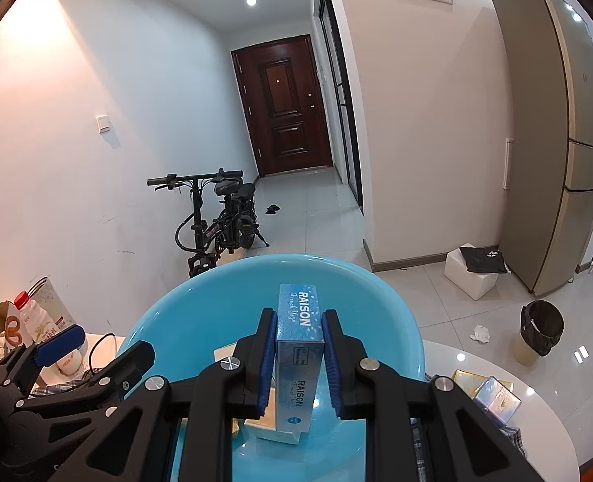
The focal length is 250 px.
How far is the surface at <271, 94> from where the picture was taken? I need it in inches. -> 129.5
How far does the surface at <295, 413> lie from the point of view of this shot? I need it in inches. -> 4.7
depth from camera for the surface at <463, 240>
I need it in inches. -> 53.7
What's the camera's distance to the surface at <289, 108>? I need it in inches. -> 134.1
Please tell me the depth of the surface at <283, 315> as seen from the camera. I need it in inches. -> 4.6
